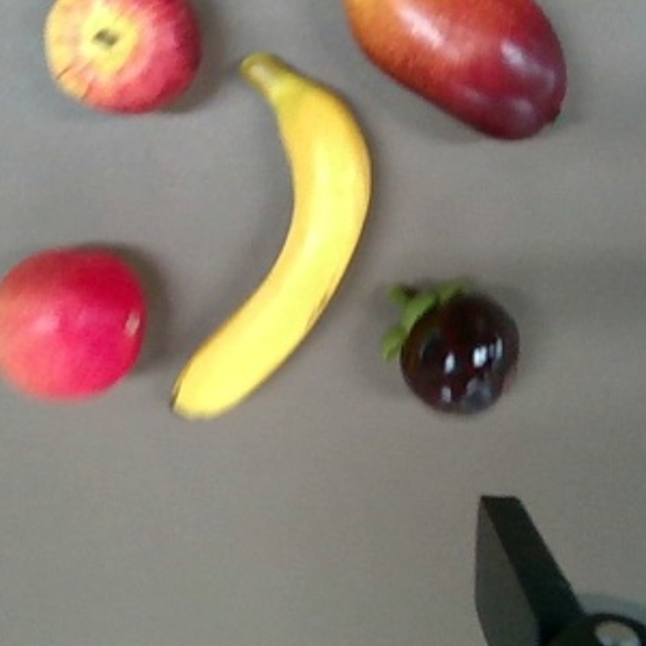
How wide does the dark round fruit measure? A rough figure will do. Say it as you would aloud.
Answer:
Two inches
